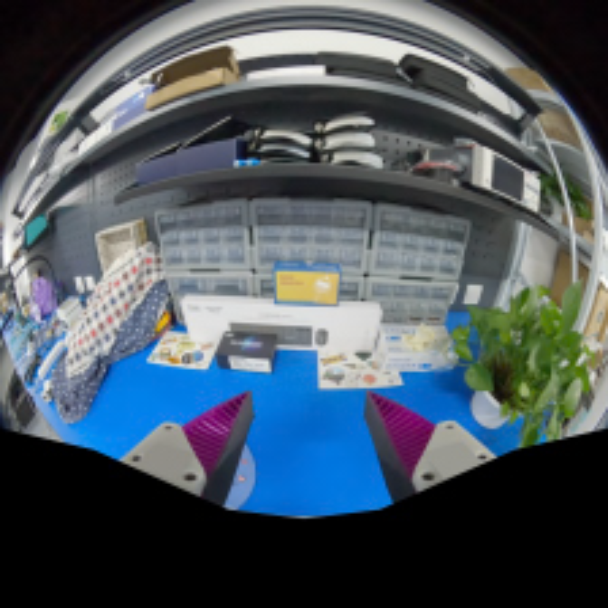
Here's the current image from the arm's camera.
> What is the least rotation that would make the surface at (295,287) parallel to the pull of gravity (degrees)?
1
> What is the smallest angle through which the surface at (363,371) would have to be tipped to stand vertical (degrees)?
89
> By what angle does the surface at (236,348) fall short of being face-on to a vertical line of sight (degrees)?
3
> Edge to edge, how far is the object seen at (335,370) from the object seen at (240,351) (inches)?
4
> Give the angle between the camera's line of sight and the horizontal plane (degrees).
30
